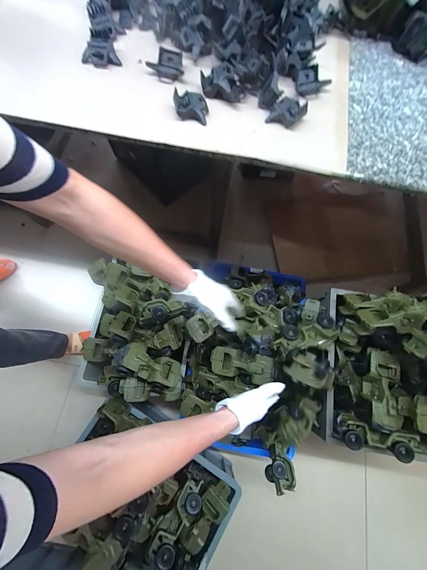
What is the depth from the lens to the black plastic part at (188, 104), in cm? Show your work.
Edge pixels: (173, 102), (208, 111)
Physical size parallel to the image plane ≈ 6.0 cm
Apparent size = sqrt((208 - 173)^2 + (111 - 102)^2) = 36 px
Focal length ≈ 220 px
Distance = focal length * physical size / apparent size = 220 * 6.0 / 36 = 36.7 cm
